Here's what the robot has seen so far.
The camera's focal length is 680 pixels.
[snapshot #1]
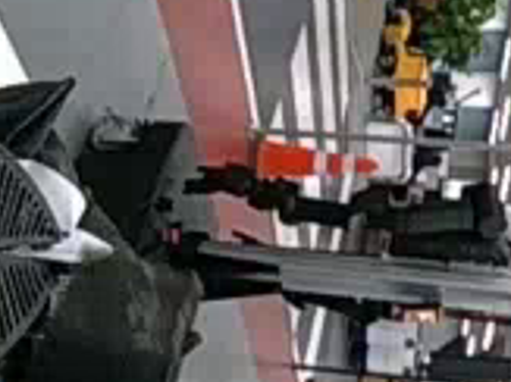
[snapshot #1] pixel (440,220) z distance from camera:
1.85m.
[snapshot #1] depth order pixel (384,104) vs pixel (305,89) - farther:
Pixel (384,104).
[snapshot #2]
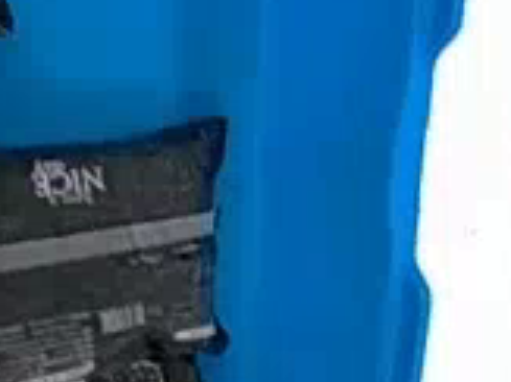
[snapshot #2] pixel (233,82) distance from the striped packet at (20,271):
0.11m.
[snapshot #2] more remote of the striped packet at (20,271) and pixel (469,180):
Pixel (469,180).
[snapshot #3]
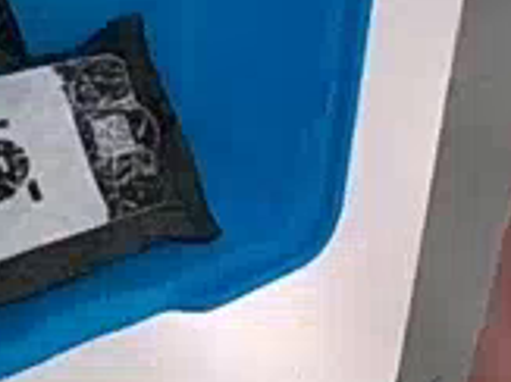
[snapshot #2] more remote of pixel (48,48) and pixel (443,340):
Pixel (443,340).
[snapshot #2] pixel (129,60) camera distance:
0.24m.
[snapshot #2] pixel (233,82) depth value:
0.26m.
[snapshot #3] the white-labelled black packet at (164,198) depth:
0.26m.
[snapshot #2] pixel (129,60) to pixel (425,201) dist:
0.17m.
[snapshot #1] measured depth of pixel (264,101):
4.36m.
